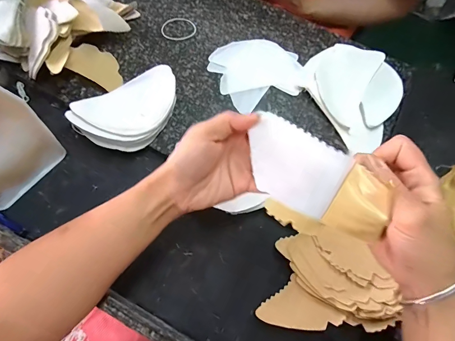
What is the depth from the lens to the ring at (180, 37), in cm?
54.1
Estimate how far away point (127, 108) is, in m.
0.440
